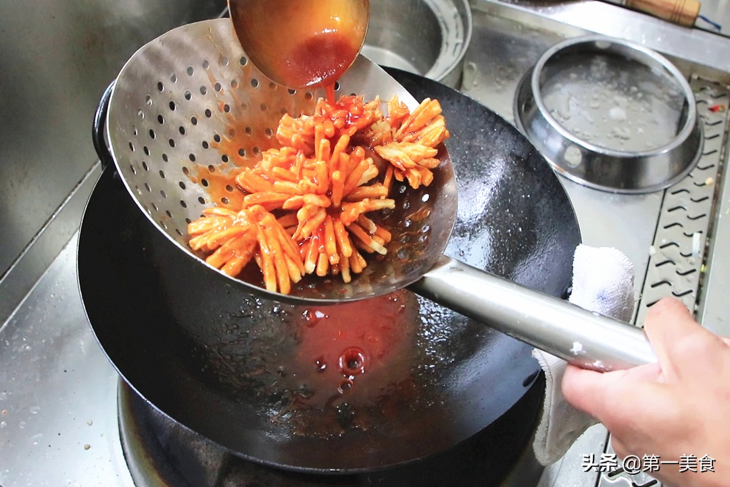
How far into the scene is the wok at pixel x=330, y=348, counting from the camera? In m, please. roughly 0.671 metres
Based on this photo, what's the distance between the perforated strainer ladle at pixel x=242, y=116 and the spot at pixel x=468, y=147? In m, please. roughly 0.195 metres
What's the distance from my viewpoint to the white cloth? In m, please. roughly 0.595 metres
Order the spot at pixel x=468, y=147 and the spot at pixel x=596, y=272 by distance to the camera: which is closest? the spot at pixel x=596, y=272
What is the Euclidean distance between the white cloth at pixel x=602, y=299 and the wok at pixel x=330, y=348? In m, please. roughly 0.205 metres
